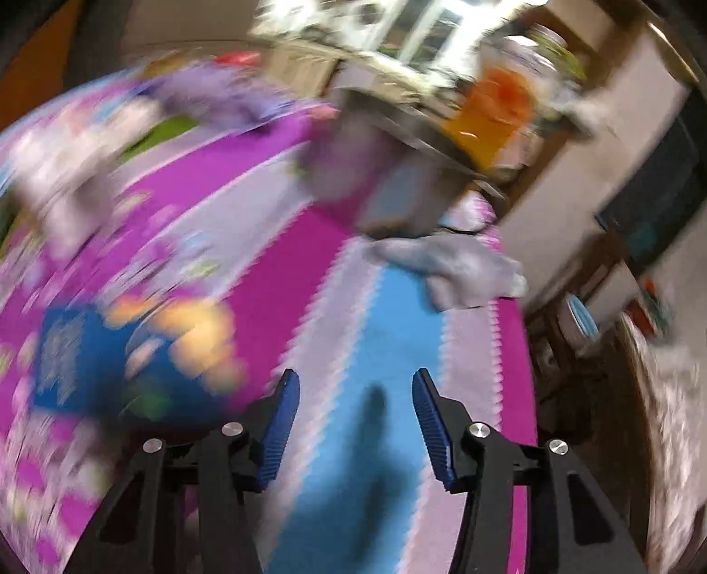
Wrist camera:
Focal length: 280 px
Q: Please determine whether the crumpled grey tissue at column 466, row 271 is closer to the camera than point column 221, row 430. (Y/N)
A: N
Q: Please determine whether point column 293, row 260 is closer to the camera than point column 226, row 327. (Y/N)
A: N
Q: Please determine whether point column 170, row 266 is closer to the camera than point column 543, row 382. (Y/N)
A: Y
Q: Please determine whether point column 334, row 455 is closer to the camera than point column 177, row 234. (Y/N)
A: Y
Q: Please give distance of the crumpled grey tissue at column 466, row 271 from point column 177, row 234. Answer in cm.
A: 19.5
